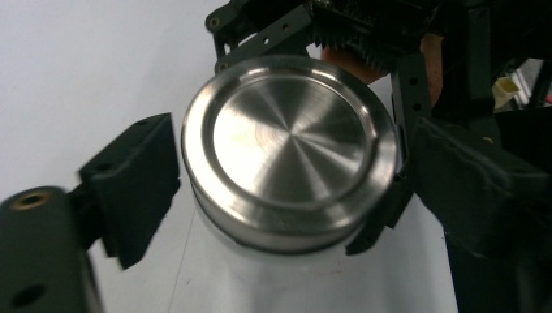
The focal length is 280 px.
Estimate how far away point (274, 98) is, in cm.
9.8
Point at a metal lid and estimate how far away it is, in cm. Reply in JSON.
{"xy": [290, 142], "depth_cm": 9.0}
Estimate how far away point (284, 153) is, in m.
0.088
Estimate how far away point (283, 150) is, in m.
0.088
